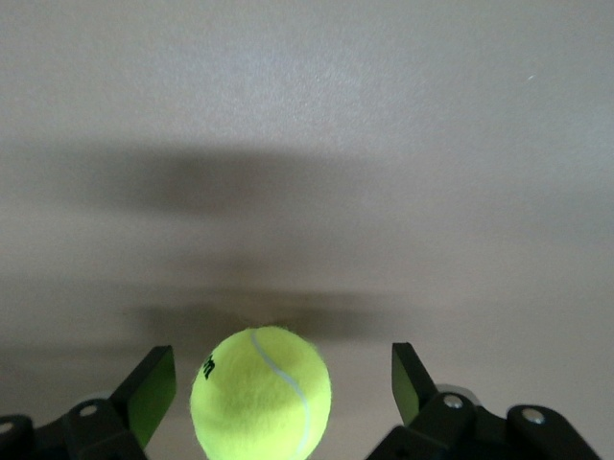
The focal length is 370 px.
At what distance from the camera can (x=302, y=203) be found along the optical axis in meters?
0.186

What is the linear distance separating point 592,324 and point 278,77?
0.757 feet

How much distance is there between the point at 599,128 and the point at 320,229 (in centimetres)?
15.8

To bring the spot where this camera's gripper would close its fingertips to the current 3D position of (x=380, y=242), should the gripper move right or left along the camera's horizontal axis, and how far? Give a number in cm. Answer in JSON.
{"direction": "right", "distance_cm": 4.8}

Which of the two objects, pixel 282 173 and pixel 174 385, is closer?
pixel 174 385

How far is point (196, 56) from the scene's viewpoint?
0.544ft

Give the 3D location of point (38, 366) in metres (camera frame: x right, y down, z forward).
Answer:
(-0.139, 0.069, 0.188)

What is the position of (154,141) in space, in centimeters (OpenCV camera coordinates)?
(-7.2, -4.2, 17.2)

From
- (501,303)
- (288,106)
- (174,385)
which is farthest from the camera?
(501,303)

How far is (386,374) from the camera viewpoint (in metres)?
0.213

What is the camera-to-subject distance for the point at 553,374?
0.227 meters

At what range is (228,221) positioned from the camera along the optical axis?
184 mm

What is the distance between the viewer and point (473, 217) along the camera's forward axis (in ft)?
0.650

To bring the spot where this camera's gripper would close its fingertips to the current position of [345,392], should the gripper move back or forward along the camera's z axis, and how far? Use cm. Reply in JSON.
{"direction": "forward", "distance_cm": 4.9}

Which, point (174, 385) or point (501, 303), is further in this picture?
point (501, 303)

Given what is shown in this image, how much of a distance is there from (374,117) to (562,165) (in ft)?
0.353

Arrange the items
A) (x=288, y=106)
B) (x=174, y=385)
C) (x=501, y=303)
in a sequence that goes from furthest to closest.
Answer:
(x=501, y=303)
(x=288, y=106)
(x=174, y=385)

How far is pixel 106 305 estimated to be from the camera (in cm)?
18.6

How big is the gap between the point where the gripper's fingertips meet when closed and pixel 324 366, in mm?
20

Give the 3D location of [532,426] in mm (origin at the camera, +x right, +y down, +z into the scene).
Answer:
(58, 51, 96)

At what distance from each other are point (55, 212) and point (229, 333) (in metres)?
0.103

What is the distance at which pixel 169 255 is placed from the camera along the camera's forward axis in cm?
18.4

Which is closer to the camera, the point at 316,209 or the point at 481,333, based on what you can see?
the point at 316,209

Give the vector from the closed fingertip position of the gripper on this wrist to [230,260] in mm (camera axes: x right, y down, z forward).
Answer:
(-29, -45, 24)

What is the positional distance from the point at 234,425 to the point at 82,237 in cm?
11.3

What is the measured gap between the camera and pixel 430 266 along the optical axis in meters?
0.202

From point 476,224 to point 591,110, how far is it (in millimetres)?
84
